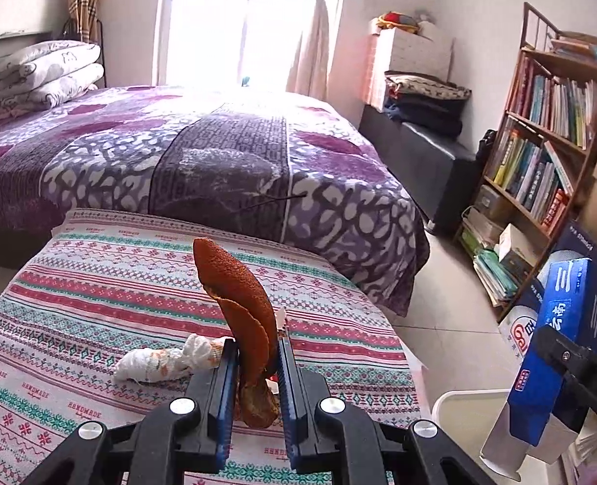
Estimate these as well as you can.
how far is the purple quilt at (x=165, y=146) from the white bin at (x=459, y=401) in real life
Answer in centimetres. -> 69.4
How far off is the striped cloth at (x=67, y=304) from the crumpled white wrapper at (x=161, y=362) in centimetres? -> 17.7
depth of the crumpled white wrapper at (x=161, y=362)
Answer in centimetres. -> 26.1
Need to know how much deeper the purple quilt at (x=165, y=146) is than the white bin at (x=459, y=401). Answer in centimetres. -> 23.7
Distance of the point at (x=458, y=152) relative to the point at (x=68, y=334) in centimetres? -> 142.2
